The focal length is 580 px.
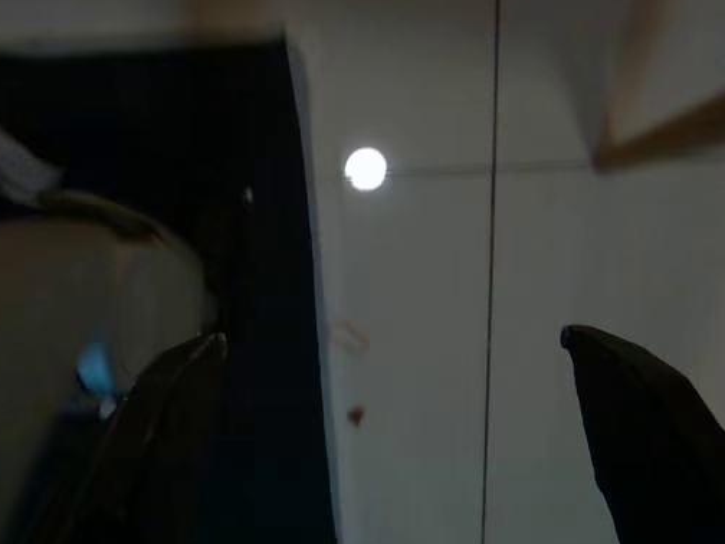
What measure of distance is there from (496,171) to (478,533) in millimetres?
491

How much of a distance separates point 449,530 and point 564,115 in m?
0.554

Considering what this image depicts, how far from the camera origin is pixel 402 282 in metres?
0.685

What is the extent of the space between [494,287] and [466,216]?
0.306ft

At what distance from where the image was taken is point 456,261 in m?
0.685

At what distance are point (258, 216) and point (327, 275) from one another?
0.340 feet

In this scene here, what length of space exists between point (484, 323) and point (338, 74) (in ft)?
1.099

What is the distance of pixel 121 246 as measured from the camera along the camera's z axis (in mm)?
305

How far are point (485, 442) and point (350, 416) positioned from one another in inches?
7.15

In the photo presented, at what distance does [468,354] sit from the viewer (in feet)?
2.360

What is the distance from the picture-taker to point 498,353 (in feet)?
2.370

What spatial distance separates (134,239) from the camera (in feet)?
1.053

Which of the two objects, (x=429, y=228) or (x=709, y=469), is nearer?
(x=709, y=469)

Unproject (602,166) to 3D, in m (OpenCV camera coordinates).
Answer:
(0.270, -0.119, 0.661)

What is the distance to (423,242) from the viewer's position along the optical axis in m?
0.675

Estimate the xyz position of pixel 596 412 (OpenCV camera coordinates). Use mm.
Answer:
(40, 24, 101)

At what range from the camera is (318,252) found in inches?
26.15

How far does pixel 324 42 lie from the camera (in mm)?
603

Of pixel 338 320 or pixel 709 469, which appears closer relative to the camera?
pixel 709 469

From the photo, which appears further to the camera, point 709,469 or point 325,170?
point 325,170

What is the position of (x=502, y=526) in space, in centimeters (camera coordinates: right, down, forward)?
(19.1, 34.7, 80.2)
